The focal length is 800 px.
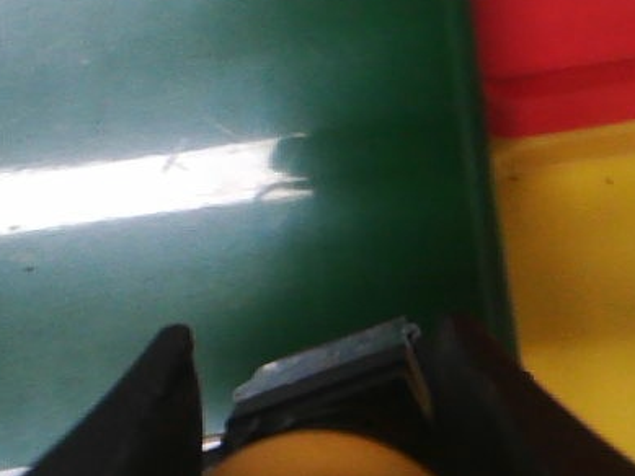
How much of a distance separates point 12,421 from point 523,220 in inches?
7.60

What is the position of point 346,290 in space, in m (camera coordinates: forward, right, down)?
(0.247, 0.009, 0.016)

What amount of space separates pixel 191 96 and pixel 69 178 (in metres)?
0.045

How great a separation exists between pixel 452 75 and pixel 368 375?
140 mm

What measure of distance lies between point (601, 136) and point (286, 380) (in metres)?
0.214

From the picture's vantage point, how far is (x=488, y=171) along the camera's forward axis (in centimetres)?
24.8

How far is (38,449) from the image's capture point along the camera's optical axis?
0.253 m

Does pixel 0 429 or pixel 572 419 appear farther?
pixel 0 429

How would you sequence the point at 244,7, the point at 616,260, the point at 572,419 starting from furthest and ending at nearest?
1. the point at 616,260
2. the point at 244,7
3. the point at 572,419

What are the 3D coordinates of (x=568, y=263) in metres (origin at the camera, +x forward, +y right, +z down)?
(0.313, 0.097, 0.009)

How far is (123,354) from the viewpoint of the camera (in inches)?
9.85

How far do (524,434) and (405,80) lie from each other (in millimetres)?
171

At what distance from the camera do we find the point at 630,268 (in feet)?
1.025

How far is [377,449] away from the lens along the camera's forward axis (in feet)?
0.306

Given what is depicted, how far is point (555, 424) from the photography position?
85 millimetres

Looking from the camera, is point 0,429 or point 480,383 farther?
point 0,429

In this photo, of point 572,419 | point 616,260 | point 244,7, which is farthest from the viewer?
point 616,260

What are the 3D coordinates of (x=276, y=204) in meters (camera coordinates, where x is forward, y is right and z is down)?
(0.245, -0.012, -0.010)

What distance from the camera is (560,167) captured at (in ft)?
1.014

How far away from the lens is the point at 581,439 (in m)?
0.083

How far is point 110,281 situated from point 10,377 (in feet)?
0.139

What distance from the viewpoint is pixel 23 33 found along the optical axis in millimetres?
241

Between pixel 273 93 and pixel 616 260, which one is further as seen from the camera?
pixel 616 260
